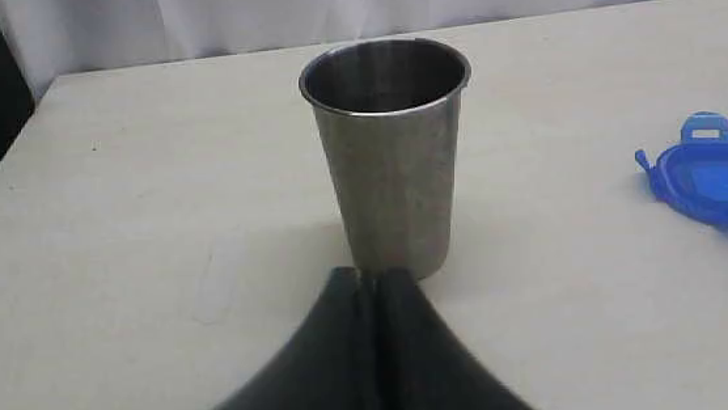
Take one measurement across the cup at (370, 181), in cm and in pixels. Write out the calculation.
True size ≈ 13.3 cm
Edges: (360, 268), (389, 39)
Apparent size = sqrt((389 - 360)^2 + (268 - 39)^2) = 231 px
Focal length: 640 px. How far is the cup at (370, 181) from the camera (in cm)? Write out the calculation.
Depth = focal length * true size / apparent size = 640 * 13.3 / 231 = 36.8 cm
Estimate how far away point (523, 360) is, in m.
0.322
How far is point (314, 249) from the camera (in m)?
0.408
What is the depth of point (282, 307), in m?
0.368
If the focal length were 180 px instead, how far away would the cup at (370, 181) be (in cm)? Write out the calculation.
Depth = focal length * true size / apparent size = 180 * 13.3 / 231 = 10.4 cm
